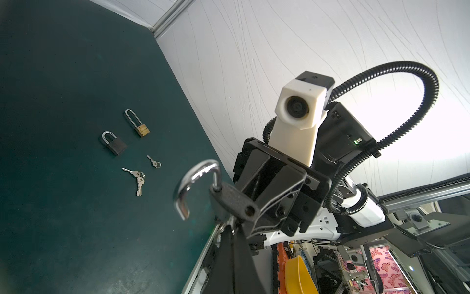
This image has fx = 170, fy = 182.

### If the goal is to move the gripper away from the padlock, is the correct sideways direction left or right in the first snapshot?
right

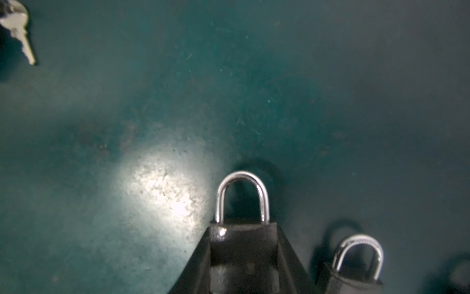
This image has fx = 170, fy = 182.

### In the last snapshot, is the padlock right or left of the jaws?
right

